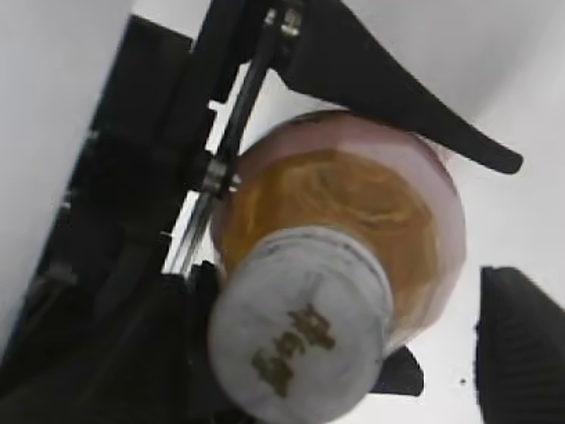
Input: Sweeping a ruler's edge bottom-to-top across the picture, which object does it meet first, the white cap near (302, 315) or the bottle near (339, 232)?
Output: the white cap
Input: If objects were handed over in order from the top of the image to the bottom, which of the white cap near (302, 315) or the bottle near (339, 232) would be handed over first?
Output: the bottle
